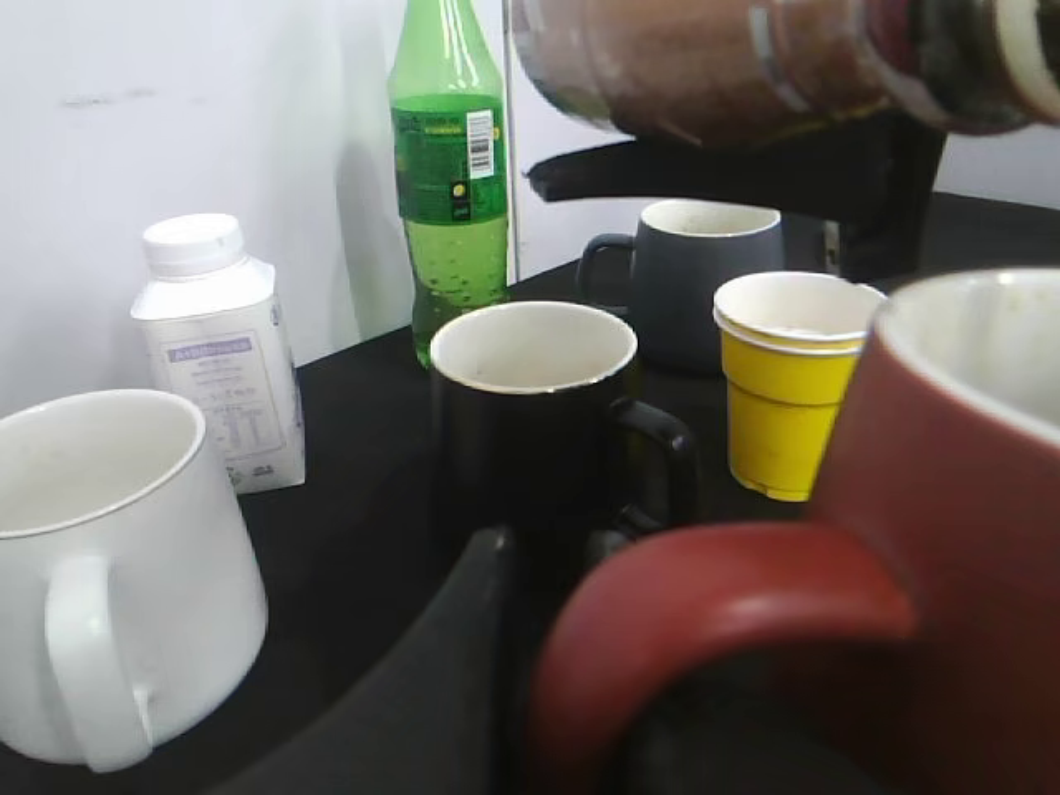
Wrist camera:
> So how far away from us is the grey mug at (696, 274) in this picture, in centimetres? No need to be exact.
45 cm
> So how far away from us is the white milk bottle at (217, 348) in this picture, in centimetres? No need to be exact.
34 cm
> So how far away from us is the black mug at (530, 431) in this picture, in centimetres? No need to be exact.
29 cm
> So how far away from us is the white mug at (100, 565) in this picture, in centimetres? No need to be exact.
22 cm
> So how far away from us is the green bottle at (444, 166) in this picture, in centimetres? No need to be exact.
42 cm
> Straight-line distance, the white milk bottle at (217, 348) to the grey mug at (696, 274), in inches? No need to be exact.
10 in
